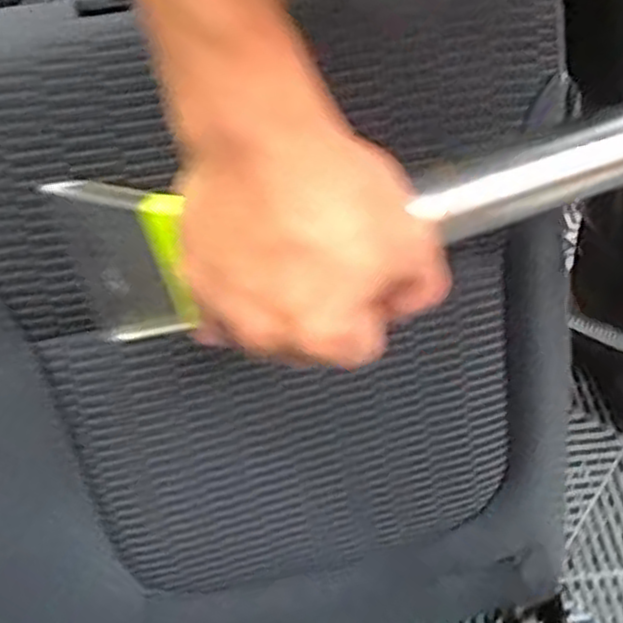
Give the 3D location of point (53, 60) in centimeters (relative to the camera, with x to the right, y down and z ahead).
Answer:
(-14.1, -13.9, 41.8)

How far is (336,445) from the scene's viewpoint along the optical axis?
0.545 meters

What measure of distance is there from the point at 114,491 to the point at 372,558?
0.655ft

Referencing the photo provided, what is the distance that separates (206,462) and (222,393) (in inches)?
2.04

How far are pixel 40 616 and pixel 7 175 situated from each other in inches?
12.71

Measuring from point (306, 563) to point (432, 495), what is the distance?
106 mm

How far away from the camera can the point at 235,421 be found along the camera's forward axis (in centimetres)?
52.3

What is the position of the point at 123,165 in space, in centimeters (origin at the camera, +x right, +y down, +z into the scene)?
(-10.8, -8.6, 44.4)

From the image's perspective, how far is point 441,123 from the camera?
18.07 inches

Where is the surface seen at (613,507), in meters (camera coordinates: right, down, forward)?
(0.327, 0.209, 0.833)

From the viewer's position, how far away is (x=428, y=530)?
23.31 inches

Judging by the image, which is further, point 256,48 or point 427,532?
point 427,532

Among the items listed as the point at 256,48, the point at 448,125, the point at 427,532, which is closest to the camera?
the point at 256,48

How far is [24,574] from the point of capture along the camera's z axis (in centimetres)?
56.0

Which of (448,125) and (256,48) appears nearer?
(256,48)

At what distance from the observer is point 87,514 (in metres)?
0.539

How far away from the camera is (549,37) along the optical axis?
0.451 metres

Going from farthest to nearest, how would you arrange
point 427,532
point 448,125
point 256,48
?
1. point 427,532
2. point 448,125
3. point 256,48

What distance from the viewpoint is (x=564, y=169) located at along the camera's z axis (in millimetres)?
349

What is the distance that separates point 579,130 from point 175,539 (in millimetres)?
380

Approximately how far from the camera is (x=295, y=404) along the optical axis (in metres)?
0.528

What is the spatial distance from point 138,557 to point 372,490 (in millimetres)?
171
